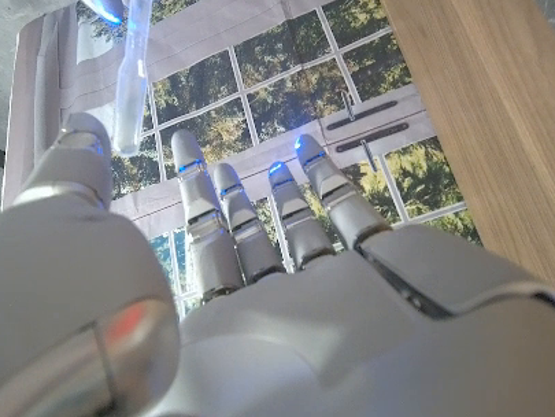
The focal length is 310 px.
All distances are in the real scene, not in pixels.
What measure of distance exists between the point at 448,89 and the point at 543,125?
16.5cm

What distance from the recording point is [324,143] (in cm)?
54.7

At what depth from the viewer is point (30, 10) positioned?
2.733 feet

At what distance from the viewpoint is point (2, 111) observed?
43.96 inches

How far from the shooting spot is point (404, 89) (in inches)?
21.56

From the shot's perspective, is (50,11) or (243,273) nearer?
(243,273)

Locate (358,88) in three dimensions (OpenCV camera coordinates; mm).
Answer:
(145, -201, 564)

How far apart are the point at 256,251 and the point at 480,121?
0.387 meters

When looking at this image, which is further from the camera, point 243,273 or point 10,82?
point 10,82

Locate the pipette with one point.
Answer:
(133,45)

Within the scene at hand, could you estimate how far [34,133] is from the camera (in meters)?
0.664

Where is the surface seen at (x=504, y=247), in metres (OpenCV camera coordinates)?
(0.292, 0.046, 0.414)

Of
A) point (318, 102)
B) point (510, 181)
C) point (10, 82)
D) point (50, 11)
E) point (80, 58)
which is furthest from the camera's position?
point (10, 82)

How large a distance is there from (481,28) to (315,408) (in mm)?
421

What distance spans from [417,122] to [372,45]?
0.552 ft

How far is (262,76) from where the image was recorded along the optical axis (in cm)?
61.3

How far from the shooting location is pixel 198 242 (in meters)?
0.122

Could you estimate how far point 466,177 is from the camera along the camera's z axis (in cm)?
45.7
